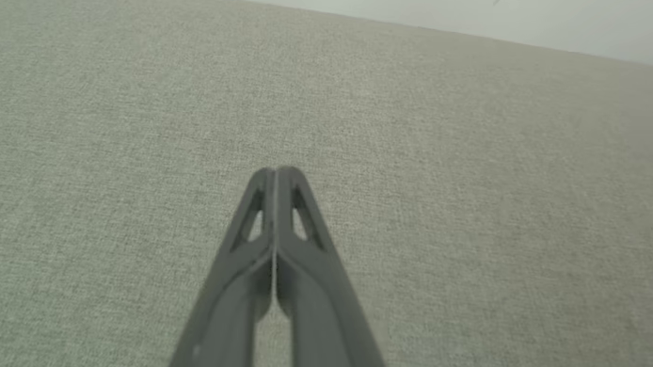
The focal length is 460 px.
> From this vantage point, how far off is pixel (288, 116)?
approximately 27.7 centimeters
> What distance separates pixel (585, 263) from the camera?
approximately 24.0 centimeters
> Say whether pixel (597, 352) sits closer to the lens than pixel (603, 155) does. Return a boolean.
true
> Is pixel (549, 322) at a shallower depth than pixel (248, 154)? Return a boolean.
true
